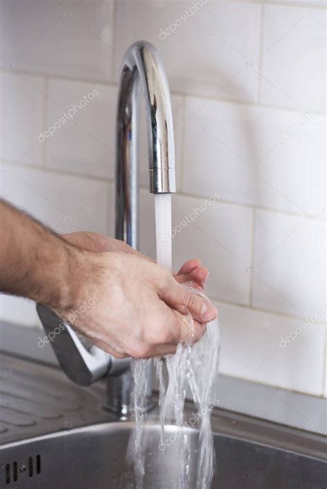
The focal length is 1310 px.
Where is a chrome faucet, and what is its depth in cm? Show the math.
Position in the image: (127, 214)
Edges: (105, 404), (155, 49)
Apparent size = √((155 - 105)² + (404 - 49)²) = 359 px
True size ≈ 29.8 cm
Depth = focal length × true size / apparent size = 1310 × 29.8 / 359 = 108.7 cm
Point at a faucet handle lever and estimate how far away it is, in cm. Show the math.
Position in the image: (77, 352)
Edges: (36, 310), (116, 374)
Apparent size = √((116 - 36)² + (374 - 310)²) = 102 px
True size ≈ 8.6 cm
Depth = focal length × true size / apparent size = 1310 × 8.6 / 102 = 110.5 cm
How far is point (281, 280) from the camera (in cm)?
112.2
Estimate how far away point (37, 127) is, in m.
1.277
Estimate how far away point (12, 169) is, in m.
1.306
